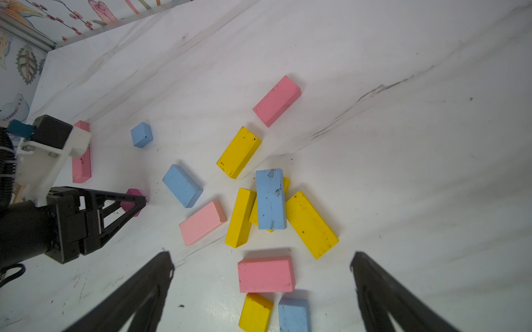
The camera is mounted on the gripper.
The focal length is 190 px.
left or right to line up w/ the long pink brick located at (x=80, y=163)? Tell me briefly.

Looks like left.

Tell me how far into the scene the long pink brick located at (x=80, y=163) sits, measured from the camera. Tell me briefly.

35.3 centimetres from the camera.

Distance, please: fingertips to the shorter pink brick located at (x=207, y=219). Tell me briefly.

approx 16.1 centimetres

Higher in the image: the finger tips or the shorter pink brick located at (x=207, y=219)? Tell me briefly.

In the image, the shorter pink brick located at (x=207, y=219) appears higher than the finger tips.

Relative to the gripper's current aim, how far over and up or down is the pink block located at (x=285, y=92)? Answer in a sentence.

Correction is 3.1 centimetres right and 5.3 centimetres up.

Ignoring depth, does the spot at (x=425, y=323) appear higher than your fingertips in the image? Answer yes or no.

No.

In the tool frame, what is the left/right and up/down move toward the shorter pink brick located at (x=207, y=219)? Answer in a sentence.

The alignment correction needed for the shorter pink brick located at (x=207, y=219) in gripper coordinates is 6.8 centimetres left and 8.4 centimetres down.

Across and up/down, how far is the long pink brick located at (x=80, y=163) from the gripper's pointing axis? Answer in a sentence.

The alignment correction needed for the long pink brick located at (x=80, y=163) in gripper coordinates is 34.3 centimetres left and 7.6 centimetres down.

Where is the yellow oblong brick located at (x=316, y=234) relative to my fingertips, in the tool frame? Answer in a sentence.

Go 5.8 centimetres right, 6.3 centimetres down and 7.8 centimetres forward.

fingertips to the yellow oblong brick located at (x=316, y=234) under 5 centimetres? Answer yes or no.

no

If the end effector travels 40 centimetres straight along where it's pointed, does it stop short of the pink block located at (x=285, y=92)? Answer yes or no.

no

